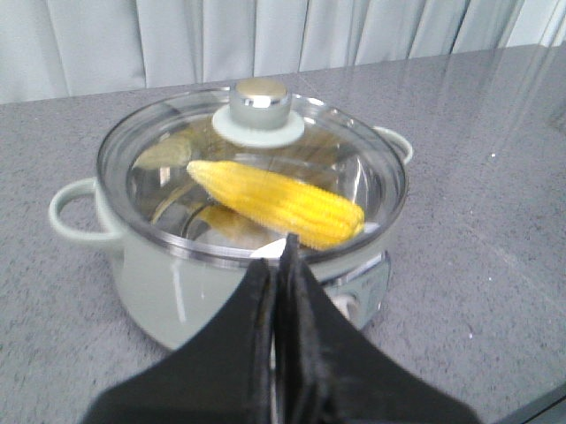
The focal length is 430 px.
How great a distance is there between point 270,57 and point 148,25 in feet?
0.737

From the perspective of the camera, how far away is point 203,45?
0.725 m

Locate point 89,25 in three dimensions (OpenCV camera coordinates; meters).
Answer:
(-0.278, -0.240, 0.626)

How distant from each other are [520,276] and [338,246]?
28.7 cm

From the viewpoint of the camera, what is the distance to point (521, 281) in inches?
17.86

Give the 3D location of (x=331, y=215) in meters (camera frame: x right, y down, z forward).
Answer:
(0.033, 0.016, 0.301)

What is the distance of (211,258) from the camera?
26.0 centimetres

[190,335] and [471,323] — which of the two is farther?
[471,323]

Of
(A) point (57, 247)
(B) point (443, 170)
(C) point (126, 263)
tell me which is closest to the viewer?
(C) point (126, 263)

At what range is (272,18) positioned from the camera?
74.6 centimetres

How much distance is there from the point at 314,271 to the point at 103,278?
238 millimetres

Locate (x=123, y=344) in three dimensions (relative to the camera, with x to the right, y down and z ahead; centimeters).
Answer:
(-13.2, 12.5, 35.9)

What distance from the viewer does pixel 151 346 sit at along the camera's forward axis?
35.9 centimetres

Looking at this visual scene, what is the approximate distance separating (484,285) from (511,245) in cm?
8.3

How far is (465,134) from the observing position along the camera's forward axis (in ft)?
2.277

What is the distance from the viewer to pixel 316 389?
0.203ft

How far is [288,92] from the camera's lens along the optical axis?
12.46 inches

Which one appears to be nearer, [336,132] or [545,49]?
[336,132]

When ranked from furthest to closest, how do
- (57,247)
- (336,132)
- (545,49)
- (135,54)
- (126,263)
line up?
(545,49) → (135,54) → (57,247) → (336,132) → (126,263)

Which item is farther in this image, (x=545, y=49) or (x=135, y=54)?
(x=545, y=49)

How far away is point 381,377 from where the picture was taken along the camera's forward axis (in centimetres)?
6.5

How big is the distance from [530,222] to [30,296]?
1.792 feet

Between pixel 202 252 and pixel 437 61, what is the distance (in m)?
0.840
